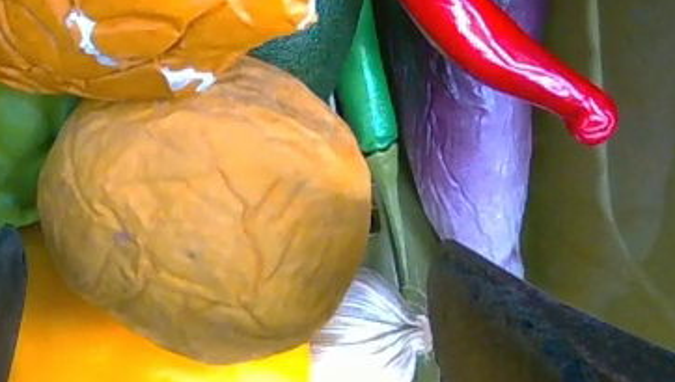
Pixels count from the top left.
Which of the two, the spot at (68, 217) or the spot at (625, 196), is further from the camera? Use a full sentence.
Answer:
Of the spot at (68, 217) and the spot at (625, 196), the more remote from the camera is the spot at (625, 196).
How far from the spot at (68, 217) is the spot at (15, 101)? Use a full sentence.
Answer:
Measured in 3D, the distance from the spot at (15, 101) to the spot at (68, 217) is 2.6 cm.
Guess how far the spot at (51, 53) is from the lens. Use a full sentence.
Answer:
The spot at (51, 53) sits 11.5 cm from the camera.
